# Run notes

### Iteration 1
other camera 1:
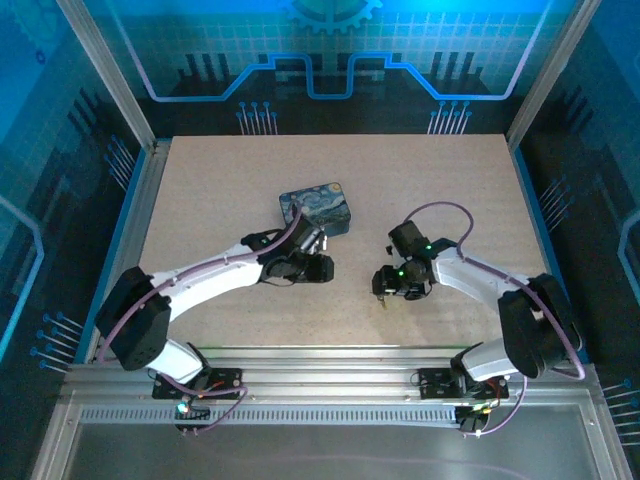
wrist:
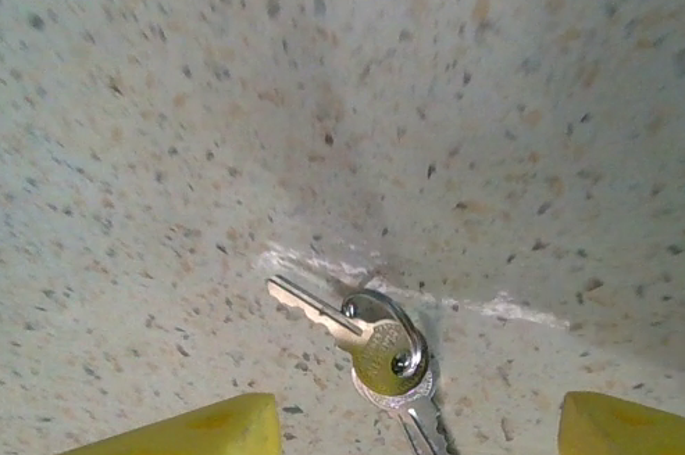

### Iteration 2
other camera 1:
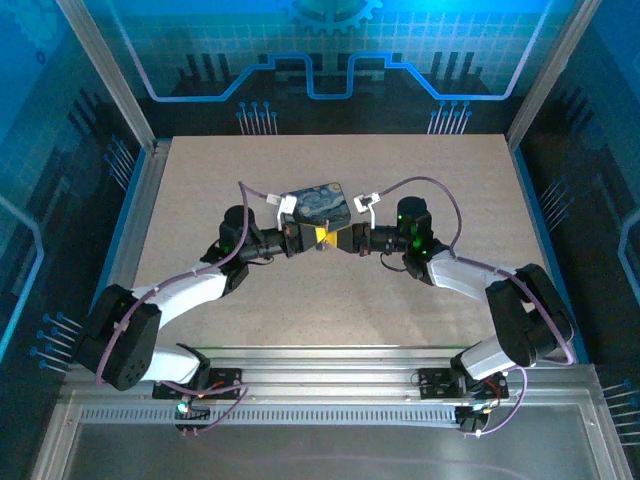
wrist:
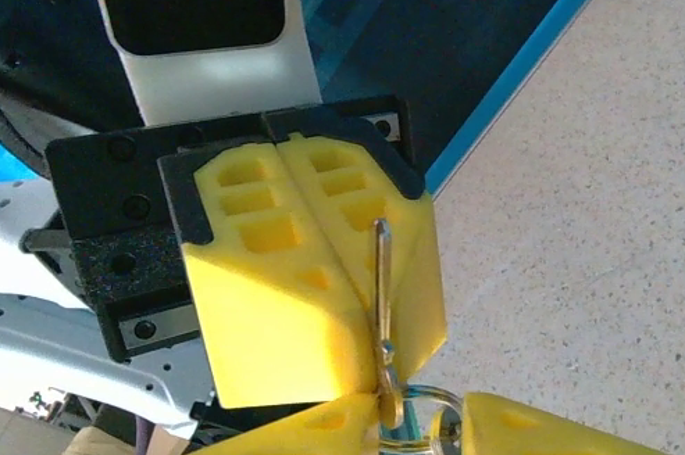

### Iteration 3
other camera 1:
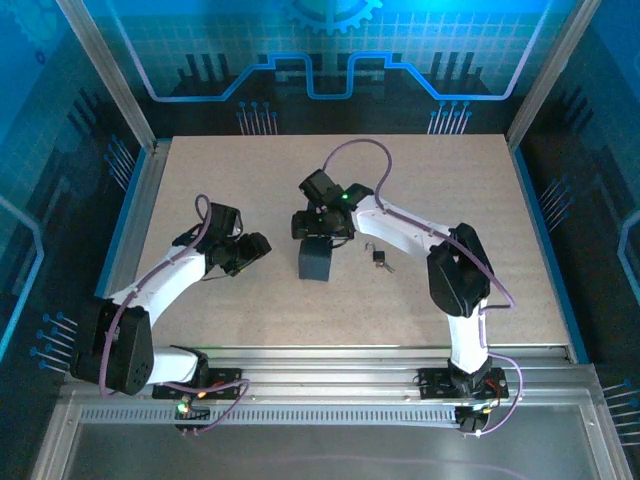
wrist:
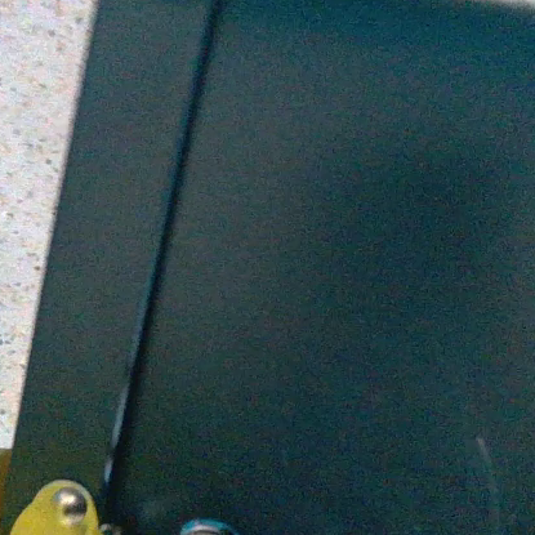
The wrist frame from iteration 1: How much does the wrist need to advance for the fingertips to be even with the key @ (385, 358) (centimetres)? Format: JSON {"result_cm": 2.3}
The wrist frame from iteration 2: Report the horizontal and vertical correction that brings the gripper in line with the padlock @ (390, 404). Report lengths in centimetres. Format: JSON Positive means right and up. {"right_cm": -0.5, "up_cm": 0.5}
